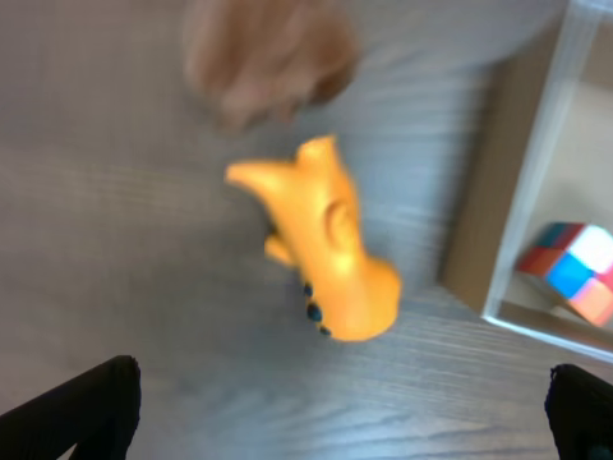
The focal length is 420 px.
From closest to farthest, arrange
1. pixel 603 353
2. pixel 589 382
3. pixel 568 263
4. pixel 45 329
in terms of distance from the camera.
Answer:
pixel 589 382 < pixel 603 353 < pixel 568 263 < pixel 45 329

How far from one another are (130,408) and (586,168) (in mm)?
347

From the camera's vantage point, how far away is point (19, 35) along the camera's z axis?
1.096ft

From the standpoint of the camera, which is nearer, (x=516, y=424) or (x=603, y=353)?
(x=603, y=353)

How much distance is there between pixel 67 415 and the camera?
7.4 centimetres

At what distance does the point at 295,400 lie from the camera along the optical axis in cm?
33.3

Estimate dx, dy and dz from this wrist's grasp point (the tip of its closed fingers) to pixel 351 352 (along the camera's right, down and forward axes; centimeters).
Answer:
(2.8, 6.3, 23.3)

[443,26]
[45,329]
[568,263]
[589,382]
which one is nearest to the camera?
[589,382]

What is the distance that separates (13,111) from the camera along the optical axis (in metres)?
0.338

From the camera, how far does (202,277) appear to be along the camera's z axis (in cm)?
33.3

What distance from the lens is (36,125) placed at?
33.7 centimetres

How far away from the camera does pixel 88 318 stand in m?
0.342

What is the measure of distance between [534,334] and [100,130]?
334 millimetres

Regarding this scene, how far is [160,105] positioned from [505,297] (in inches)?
12.12

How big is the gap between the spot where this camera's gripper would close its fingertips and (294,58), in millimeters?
213

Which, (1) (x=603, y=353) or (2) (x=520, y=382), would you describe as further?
(2) (x=520, y=382)

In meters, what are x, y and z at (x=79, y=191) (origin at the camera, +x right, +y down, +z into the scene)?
(-0.174, -0.030, 0.337)

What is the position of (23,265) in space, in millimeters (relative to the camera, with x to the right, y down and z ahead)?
(-219, 27, 343)

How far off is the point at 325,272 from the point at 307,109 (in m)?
0.133

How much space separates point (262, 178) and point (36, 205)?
19.5 centimetres

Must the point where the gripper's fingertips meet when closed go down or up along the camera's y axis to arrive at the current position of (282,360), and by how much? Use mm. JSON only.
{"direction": "down", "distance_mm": 70}

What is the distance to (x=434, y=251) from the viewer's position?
319mm

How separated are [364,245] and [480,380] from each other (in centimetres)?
14.4

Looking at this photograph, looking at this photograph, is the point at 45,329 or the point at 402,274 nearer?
the point at 402,274

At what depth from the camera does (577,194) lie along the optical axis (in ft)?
1.011

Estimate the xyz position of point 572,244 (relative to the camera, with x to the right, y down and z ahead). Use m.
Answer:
(0.179, 0.010, 0.262)

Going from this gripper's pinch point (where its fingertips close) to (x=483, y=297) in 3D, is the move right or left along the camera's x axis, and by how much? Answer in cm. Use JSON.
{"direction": "right", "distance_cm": 9.1}
